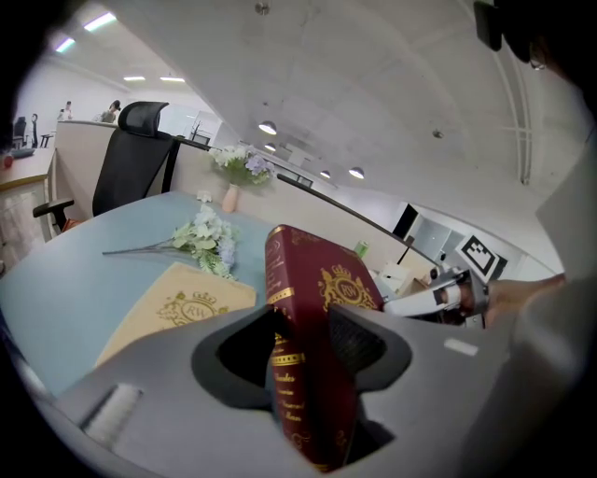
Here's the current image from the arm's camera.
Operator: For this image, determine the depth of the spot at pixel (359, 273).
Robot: It's 154 mm away.
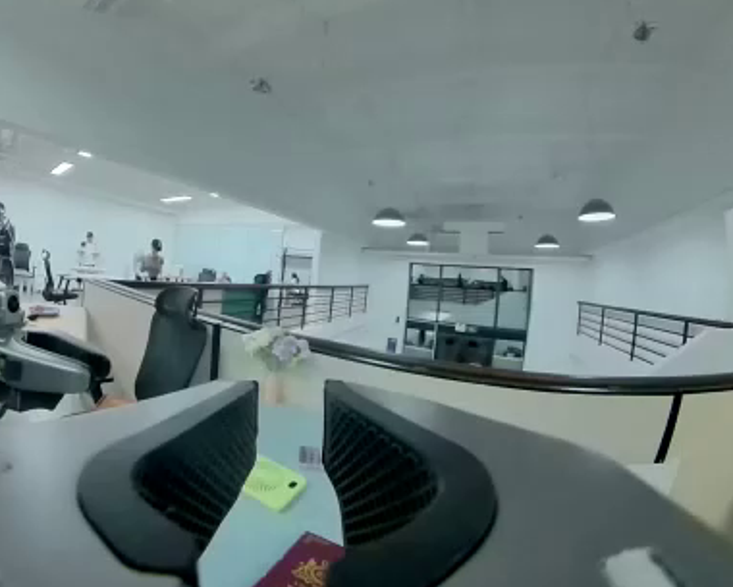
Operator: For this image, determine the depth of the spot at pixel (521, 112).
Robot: It's 3348 mm away.
